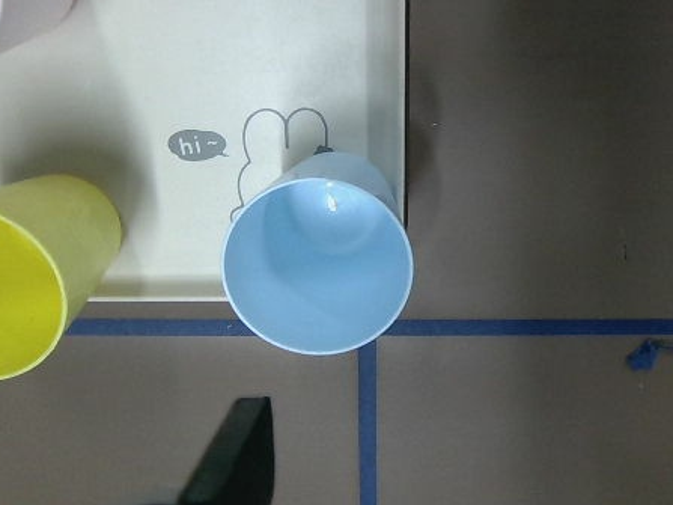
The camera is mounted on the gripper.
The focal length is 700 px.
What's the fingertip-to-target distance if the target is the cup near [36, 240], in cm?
Around 20.3 centimeters to the cup near [36, 240].
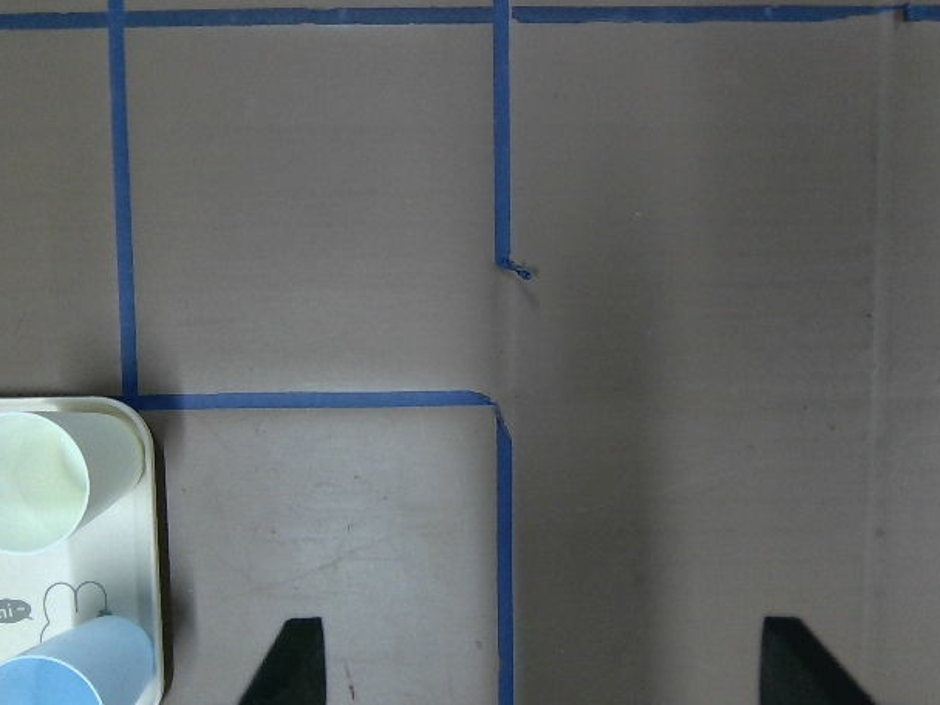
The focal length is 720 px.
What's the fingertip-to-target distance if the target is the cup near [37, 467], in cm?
Around 43.6 centimeters to the cup near [37, 467].
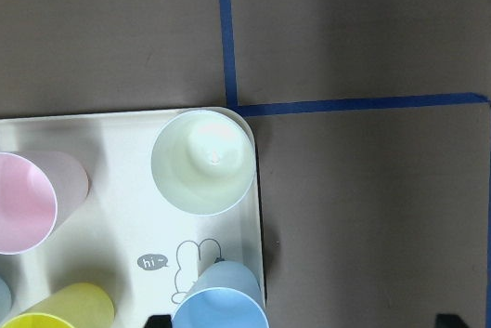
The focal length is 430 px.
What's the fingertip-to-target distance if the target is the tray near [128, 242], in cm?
Around 28.5 centimeters to the tray near [128, 242].
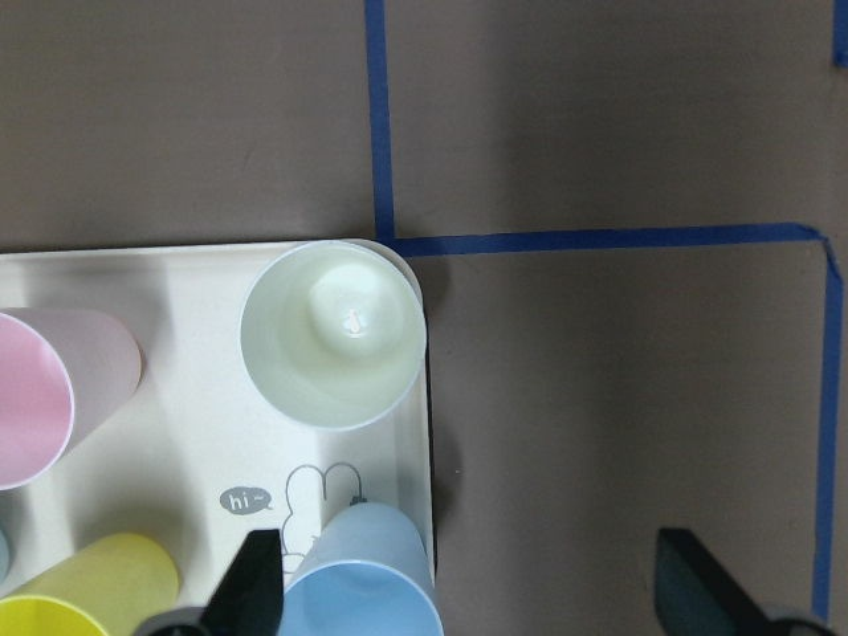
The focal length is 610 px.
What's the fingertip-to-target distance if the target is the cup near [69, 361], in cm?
Around 16.9 centimeters to the cup near [69, 361].
